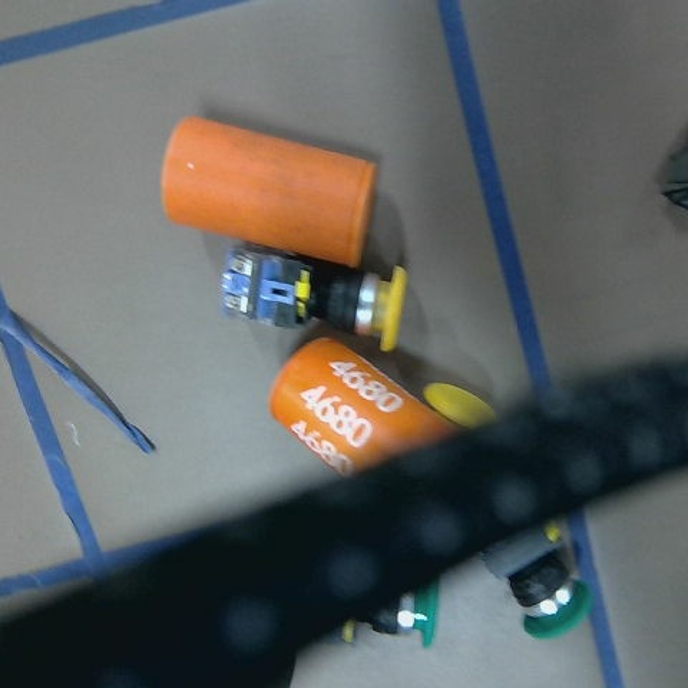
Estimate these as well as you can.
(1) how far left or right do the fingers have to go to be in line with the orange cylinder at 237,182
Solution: Something like 9.4 centimeters to the left.
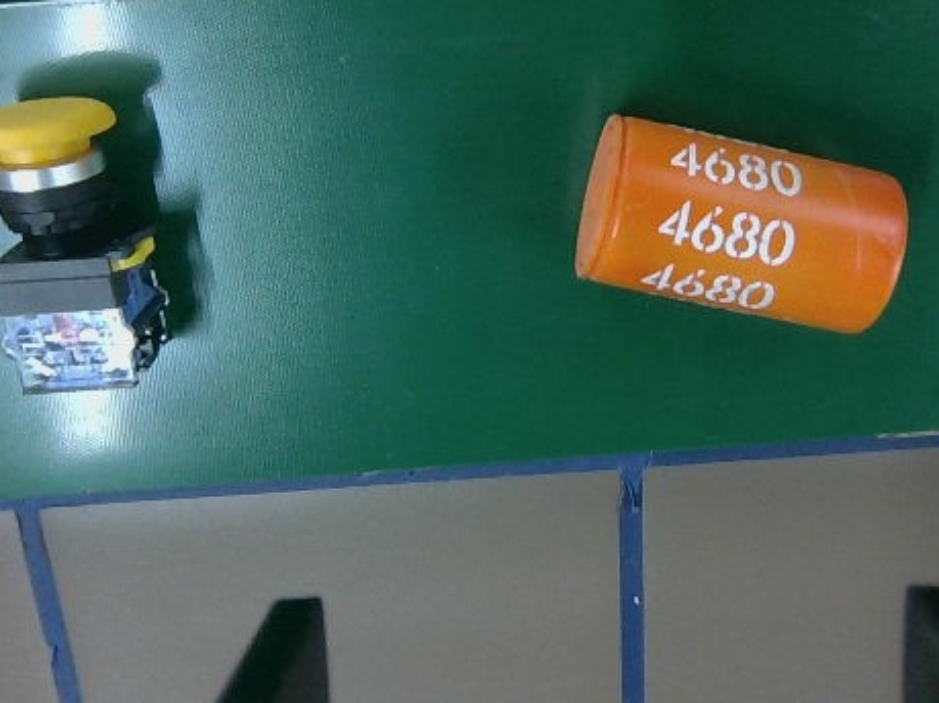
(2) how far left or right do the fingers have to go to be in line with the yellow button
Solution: Something like 14.2 centimeters to the left.
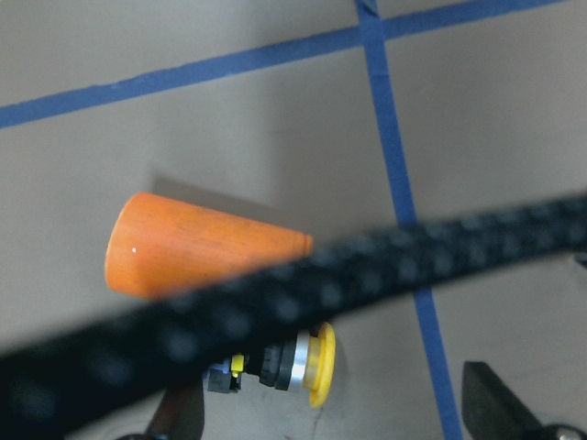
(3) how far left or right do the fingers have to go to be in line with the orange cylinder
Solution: Something like 6.3 centimeters to the left.
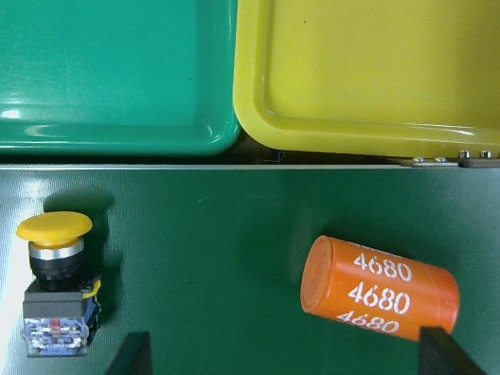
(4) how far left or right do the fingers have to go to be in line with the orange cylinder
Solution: Something like 5.0 centimeters to the right.
